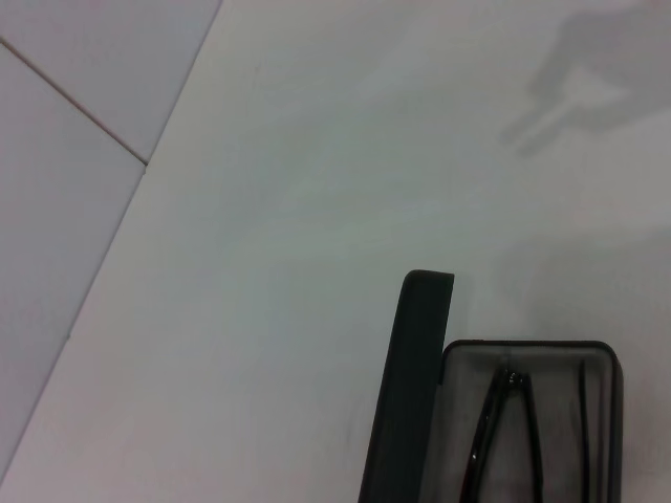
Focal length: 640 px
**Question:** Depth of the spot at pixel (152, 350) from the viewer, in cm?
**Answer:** 36.8 centimetres

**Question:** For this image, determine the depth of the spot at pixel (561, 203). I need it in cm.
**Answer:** 28.1 centimetres

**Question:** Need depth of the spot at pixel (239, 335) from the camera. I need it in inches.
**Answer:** 13.3 inches

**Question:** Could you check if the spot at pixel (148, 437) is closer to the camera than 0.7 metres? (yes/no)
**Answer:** yes

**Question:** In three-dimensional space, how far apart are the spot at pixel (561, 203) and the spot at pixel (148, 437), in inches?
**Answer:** 9.2 inches

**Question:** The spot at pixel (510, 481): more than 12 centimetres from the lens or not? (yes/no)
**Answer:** yes

